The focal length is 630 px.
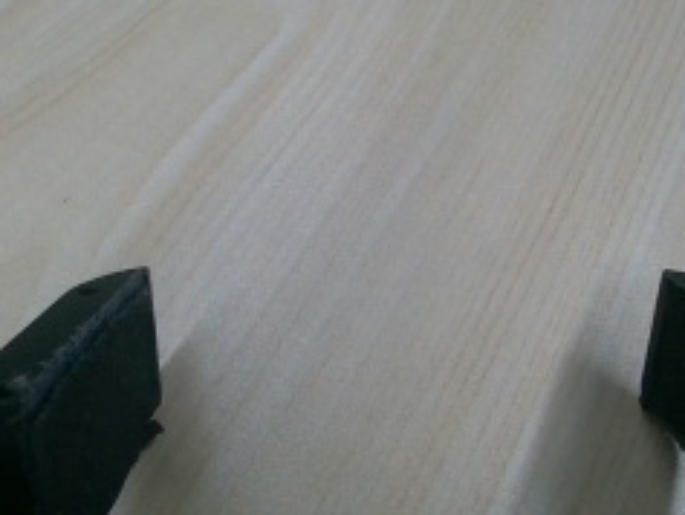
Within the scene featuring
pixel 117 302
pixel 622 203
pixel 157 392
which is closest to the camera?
pixel 117 302

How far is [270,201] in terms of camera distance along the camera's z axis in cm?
12.2

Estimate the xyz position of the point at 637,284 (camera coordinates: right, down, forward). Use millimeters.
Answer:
(54, 5, 113)

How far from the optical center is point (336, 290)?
0.113m

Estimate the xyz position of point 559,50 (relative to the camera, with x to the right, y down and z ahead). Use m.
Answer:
(0.049, -0.047, 0.143)

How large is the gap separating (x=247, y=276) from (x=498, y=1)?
0.092 metres

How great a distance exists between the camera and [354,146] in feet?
0.422

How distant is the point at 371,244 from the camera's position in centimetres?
11.8

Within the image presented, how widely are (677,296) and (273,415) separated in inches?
2.46

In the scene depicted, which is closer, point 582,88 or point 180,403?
point 180,403

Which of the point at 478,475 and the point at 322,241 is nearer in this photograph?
the point at 478,475

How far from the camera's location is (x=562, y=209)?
0.398 feet

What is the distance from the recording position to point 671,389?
0.084m

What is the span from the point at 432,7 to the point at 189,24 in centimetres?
5.7

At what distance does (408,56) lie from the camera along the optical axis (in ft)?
0.463

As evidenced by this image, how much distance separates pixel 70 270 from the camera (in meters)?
0.115

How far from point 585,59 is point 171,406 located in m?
0.115

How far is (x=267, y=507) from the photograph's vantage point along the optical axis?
9.5 centimetres

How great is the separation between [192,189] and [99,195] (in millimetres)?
18

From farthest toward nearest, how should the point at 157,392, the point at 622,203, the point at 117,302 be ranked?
the point at 622,203 → the point at 157,392 → the point at 117,302

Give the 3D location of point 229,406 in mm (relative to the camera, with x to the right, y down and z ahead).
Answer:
(-18, 24, 103)

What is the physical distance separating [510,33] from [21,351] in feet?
0.405
